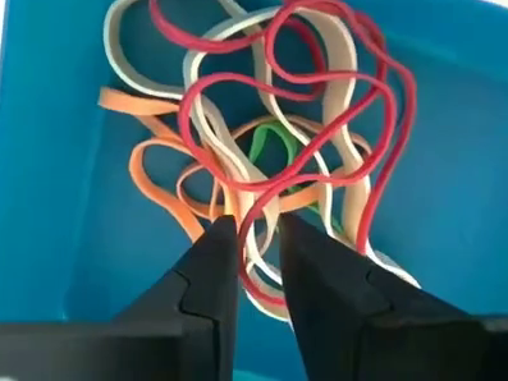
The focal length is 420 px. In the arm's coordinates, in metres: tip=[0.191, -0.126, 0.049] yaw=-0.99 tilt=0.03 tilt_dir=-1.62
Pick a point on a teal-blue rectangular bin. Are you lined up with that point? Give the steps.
Teal-blue rectangular bin: at (498, 221)
Where the gripper would land: (242, 173)
Gap right in the image ≈ 0.110 m
Gap up in the image ≈ -0.031 m
Image right, in the arm's axes = (cos(yaw), sin(yaw)) = (cos(-0.99), sin(-0.99)) = (0.549, -0.836)
Image up, in the arm's axes = (-sin(yaw), cos(yaw)) = (0.836, 0.549)
Move = gap right × image right + gap up × image up = 0.110 × (0.549, -0.836) + (-0.031) × (0.836, 0.549) = (0.034, -0.109) m
Target = tip + move = (0.191, -0.126) + (0.034, -0.109) = (0.225, -0.235) m
Distance to move = √(0.034² + (-0.109)²) = 0.114 m
Lined up (within 0.02 m)? 0.114 ≥ 0.02, so no
